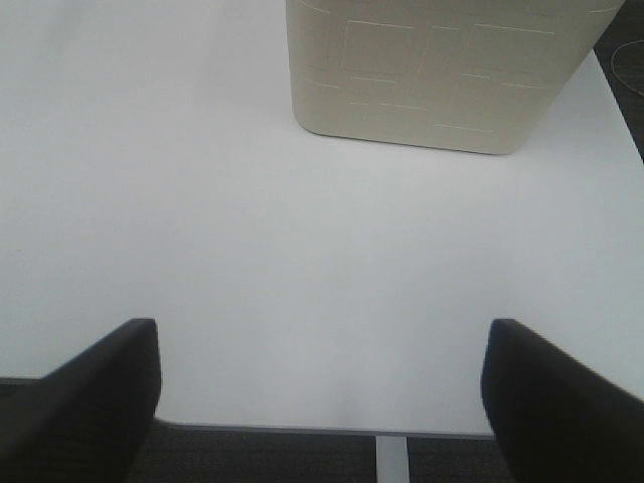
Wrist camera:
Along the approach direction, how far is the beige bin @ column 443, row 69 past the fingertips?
29.4 centimeters.
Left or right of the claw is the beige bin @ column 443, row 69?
Right.
